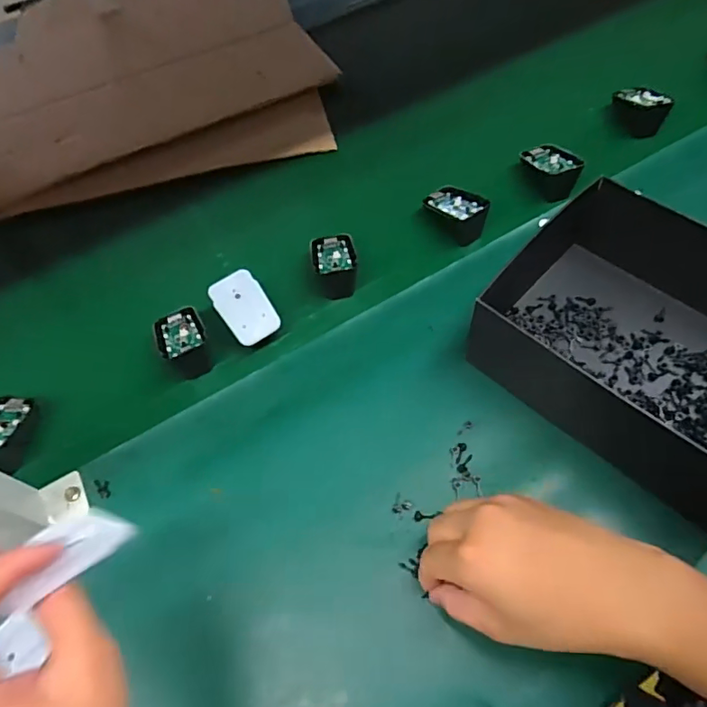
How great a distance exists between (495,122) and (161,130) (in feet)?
1.39

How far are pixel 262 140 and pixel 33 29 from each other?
46.9cm

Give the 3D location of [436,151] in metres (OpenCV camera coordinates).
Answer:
(0.097, -0.237, 0.601)

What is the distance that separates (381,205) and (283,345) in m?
0.20

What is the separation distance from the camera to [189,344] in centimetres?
45.9

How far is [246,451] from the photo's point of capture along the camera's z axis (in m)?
0.44

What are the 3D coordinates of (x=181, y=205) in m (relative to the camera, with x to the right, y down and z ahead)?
(-0.196, -0.169, 0.587)

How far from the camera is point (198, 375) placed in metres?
0.47

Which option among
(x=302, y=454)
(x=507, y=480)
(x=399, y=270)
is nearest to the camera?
(x=507, y=480)

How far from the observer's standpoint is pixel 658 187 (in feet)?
1.93

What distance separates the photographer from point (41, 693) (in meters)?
0.21

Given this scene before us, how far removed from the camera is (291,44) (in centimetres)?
71.9

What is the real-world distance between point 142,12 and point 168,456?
0.74 metres

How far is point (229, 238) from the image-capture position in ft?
1.86

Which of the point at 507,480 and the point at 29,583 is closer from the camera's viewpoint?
the point at 29,583

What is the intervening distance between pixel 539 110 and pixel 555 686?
24.02 inches

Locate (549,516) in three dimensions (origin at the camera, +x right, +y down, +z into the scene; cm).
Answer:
(11.7, 9.7, 30.6)

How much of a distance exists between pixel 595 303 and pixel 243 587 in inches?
15.57

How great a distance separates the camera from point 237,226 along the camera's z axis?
0.57 m

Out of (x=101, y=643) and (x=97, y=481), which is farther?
(x=97, y=481)

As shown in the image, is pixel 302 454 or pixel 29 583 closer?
pixel 29 583

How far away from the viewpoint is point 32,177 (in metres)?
0.62

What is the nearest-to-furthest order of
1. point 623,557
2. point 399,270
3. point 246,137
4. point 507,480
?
1. point 623,557
2. point 507,480
3. point 399,270
4. point 246,137
